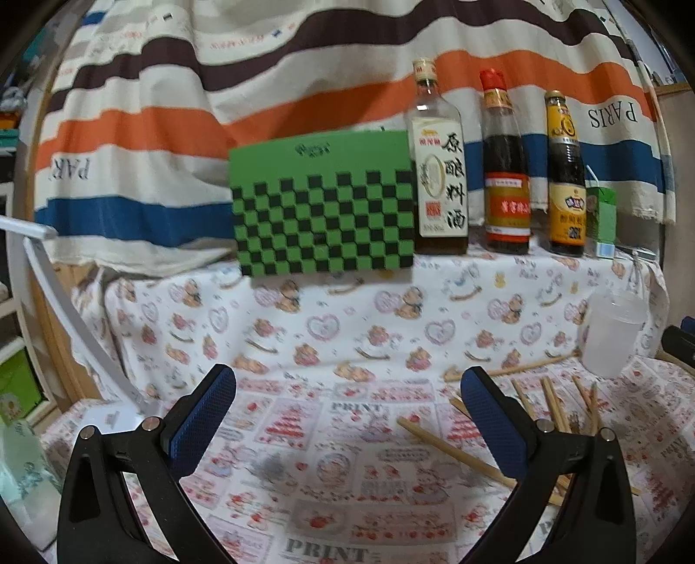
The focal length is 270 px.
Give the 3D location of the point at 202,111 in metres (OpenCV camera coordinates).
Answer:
(-0.183, -0.228, 0.247)

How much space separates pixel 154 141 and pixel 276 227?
0.218 m

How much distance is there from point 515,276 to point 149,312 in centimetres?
48.5

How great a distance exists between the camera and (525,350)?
11.39 inches

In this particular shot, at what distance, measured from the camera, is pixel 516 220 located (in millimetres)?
271

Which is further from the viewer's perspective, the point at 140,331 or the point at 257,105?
the point at 140,331

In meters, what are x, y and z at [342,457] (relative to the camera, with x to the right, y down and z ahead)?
(-0.003, 0.146, 0.199)

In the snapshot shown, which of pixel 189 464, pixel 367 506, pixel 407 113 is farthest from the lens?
pixel 407 113

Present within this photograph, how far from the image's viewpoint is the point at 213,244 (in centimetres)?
33.4

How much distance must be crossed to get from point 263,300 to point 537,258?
0.331m

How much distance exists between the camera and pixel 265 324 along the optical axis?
298 mm

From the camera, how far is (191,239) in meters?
0.315

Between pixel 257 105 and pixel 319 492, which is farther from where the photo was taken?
pixel 257 105

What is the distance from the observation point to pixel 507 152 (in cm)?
25.4

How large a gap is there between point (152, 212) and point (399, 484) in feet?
1.359

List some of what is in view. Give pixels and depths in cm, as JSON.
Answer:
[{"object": "striped cloth", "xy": [216, 95], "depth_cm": 26.6}, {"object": "green checkered box", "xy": [323, 208], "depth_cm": 23.5}]

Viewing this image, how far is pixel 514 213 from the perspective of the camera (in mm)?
269

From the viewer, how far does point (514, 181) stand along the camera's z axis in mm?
257
